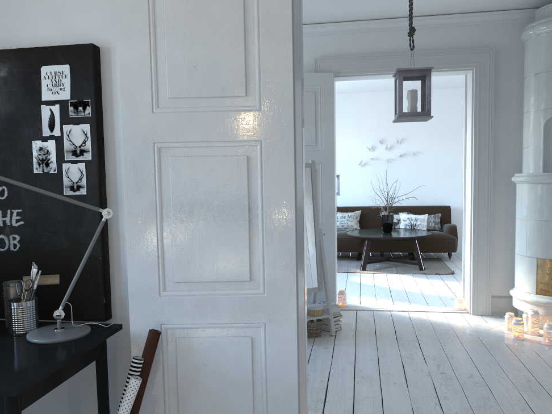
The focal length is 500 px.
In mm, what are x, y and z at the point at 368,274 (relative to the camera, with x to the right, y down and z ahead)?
(1273, 933, 6928)

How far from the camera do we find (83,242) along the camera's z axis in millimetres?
2136

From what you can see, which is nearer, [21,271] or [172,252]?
[172,252]

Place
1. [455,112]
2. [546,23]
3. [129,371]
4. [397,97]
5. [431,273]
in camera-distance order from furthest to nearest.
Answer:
1. [455,112]
2. [431,273]
3. [546,23]
4. [397,97]
5. [129,371]

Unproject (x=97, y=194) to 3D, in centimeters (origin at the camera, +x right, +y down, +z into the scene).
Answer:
(-75, -5, 211)

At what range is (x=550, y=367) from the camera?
3464mm

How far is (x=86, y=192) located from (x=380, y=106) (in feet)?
24.1

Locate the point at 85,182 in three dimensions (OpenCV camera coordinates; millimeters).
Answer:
(-801, -105, 2119)

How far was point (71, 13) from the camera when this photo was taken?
215 cm

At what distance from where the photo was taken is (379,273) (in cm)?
696

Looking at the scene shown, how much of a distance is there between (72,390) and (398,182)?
288 inches

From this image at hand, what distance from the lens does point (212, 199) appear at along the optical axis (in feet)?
6.44

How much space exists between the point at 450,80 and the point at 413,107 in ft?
16.9

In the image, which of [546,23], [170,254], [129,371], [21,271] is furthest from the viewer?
[546,23]

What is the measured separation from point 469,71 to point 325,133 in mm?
1472

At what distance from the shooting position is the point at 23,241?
7.16ft

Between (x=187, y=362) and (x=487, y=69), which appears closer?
(x=187, y=362)

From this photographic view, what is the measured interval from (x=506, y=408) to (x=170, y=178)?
2335mm

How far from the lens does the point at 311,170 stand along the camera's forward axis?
4373 mm

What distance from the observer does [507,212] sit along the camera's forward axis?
4.76m

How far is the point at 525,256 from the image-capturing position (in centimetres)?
436

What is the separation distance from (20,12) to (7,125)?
49 centimetres

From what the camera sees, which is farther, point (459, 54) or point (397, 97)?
point (459, 54)
